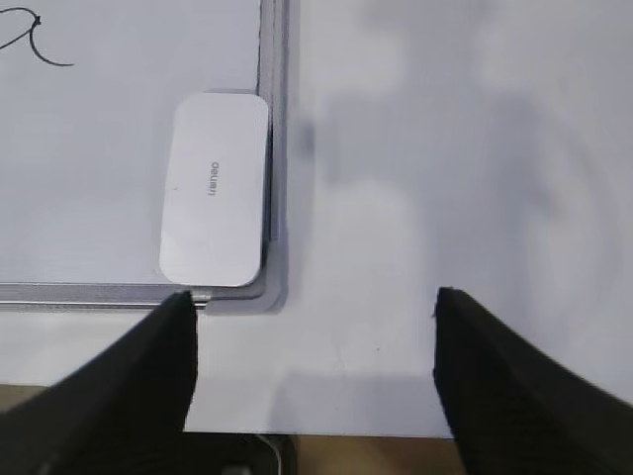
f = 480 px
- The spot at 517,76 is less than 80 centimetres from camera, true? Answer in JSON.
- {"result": true}
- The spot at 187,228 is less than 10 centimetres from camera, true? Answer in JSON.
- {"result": false}
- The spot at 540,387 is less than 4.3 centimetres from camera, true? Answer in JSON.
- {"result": false}
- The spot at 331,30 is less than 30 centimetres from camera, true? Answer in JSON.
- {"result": false}
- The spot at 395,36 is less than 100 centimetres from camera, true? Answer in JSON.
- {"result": true}
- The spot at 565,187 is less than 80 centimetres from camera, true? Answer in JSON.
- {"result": true}
